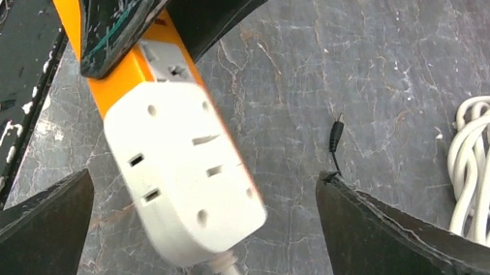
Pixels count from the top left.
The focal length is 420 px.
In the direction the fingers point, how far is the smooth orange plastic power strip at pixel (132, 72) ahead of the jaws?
3.9 centimetres

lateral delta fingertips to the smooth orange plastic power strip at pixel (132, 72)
2.6 centimetres left

